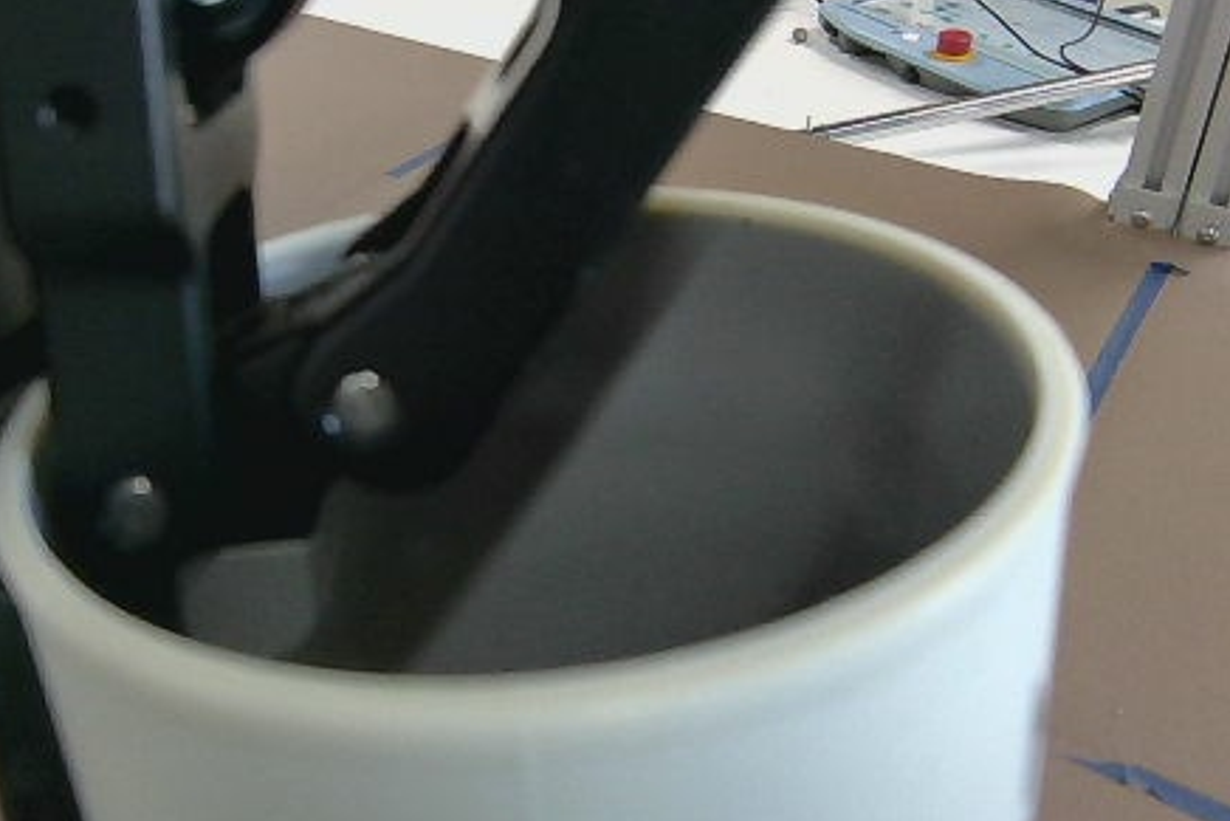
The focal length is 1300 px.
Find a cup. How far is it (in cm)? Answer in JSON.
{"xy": [703, 729], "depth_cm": 8.9}
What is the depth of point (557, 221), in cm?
10.3
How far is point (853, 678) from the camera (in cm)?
9.2
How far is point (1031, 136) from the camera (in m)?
1.025
